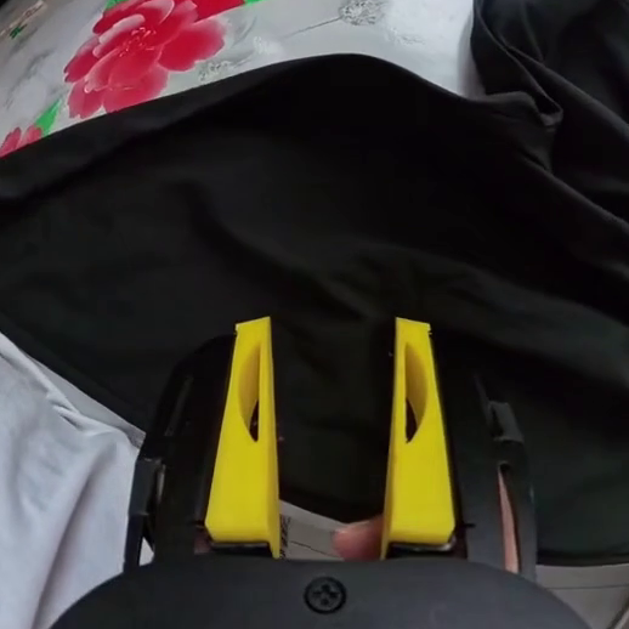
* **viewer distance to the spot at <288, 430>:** 17 cm.
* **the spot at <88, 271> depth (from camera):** 20 cm.
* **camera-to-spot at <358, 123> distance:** 17 cm.
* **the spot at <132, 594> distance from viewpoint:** 4 cm.
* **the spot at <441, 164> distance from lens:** 16 cm.
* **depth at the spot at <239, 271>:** 18 cm.
